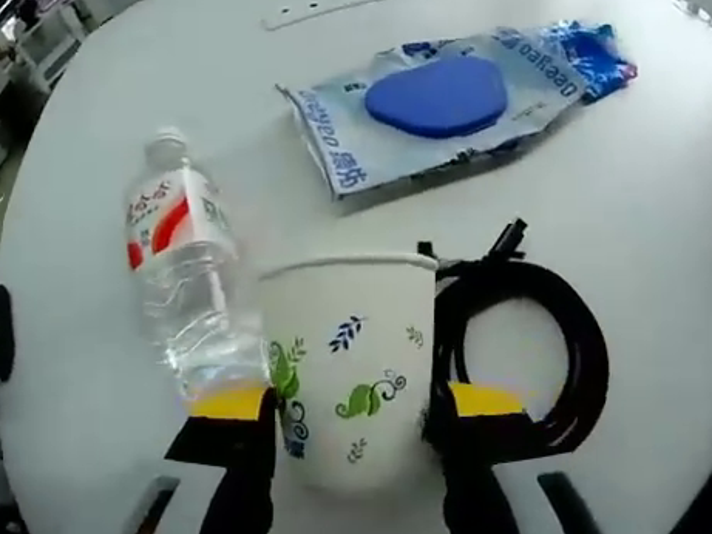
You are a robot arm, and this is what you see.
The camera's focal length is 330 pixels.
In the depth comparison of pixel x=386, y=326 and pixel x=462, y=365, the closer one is pixel x=386, y=326.
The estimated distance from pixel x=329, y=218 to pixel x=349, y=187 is 2.3 cm.
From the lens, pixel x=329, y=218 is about 18.6 cm away.
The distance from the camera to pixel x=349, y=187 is 17.3 cm.
